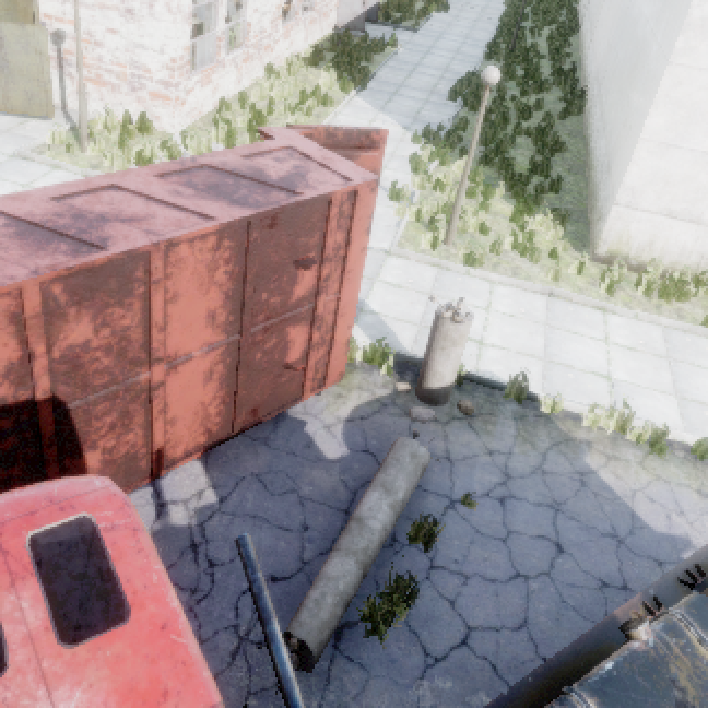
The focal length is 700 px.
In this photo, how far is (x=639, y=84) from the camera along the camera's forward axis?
13.8 meters

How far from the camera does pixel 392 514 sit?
308 inches

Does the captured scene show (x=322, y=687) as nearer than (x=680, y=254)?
Yes

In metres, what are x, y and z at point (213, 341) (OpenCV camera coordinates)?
(-1.53, -0.16, 7.52)

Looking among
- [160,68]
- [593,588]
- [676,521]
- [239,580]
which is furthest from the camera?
[160,68]

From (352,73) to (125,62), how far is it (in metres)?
8.55

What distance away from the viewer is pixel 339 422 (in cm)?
930

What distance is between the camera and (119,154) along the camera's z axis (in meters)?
14.1

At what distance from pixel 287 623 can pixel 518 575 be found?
8.48 feet

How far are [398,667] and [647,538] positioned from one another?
11.7 ft

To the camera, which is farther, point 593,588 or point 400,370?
point 400,370

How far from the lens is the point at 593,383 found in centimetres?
1082

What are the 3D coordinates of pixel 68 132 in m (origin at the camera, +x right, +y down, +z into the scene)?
(-6.49, -5.07, 15.26)

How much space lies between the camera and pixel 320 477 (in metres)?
8.51

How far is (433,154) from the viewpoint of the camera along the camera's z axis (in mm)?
16779

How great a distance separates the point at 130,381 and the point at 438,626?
154 inches

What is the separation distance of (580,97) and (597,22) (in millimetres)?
4668

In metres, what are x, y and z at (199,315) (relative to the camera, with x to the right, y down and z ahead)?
(-1.60, -0.42, 7.15)

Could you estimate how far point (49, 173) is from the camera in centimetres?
1355

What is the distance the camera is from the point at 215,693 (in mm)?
3352

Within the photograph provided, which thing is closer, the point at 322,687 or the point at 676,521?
the point at 322,687

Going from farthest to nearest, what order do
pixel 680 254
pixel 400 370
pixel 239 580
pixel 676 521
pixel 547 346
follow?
pixel 680 254 → pixel 547 346 → pixel 400 370 → pixel 676 521 → pixel 239 580

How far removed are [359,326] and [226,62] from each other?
10330 mm
